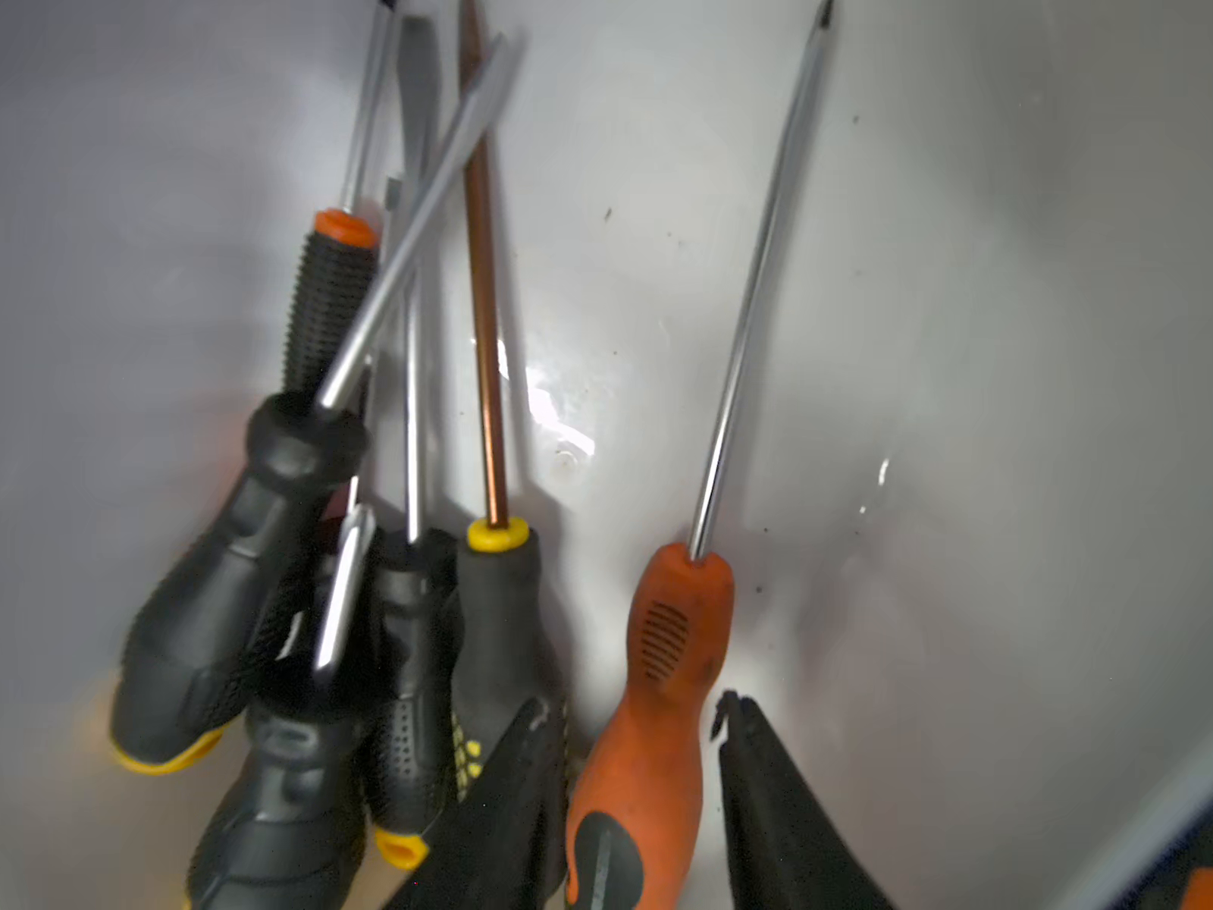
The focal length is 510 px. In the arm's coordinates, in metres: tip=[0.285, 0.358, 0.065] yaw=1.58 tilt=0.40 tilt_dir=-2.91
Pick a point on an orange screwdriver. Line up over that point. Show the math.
Orange screwdriver: pixel (679, 631)
Where the gripper would land: (641, 690)
Gap right in the image ~ 0.008 m
Gap up in the image ~ 0.014 m
Image right, in the arm's axes = (cos(yaw), sin(yaw)) = (cos(1.58), sin(1.58)) = (-0.009, 1.000)
Image up, in the arm's axes = (-sin(yaw), cos(yaw)) = (-1.000, -0.009)
Move = gap right * image right + gap up * image up = 0.008 * (-0.009, 1.000) + 0.014 * (-1.000, -0.009) = (-0.014, 0.008) m
New position = tip + move = (0.285, 0.358) + (-0.014, 0.008) = (0.271, 0.366) m
Distance to move = sqrt((-0.014)**2 + 0.008**2) = 0.016 m
Already lined up (within 0.02 m)? 0.016 < 0.02, so yes
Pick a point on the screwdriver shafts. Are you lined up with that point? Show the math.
Screwdriver shafts: pixel (418, 221)
Where the gripper would land: (641, 690)
Gap right in the image ~ -0.041 m
Gap up in the image ~ 0.088 m
Image right, in the arm's axes = (cos(yaw), sin(yaw)) = (cos(1.58), sin(1.58)) = (-0.009, 1.000)
Image up, in the arm's axes = (-sin(yaw), cos(yaw)) = (-1.000, -0.009)
Move = gap right * image right + gap up * image up = -0.041 * (-0.009, 1.000) + 0.088 * (-1.000, -0.009) = (-0.088, -0.042) m
New position = tip + move = (0.285, 0.358) + (-0.088, -0.042) = (0.197, 0.316) m
Distance to move = sqrt((-0.088)**2 + (-0.042)**2) = 0.098 m
Lined up (within 0.02 m)? 0.098 >= 0.02, so no
